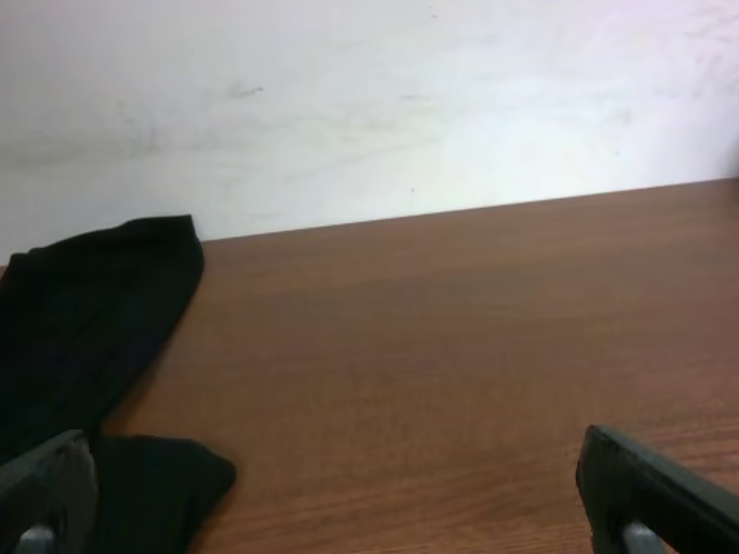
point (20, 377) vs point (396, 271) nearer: point (20, 377)
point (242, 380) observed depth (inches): 15
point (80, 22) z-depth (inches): 19
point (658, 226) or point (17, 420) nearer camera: point (17, 420)
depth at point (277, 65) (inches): 21
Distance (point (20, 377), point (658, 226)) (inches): 25
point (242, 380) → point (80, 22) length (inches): 16
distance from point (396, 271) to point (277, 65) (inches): 10
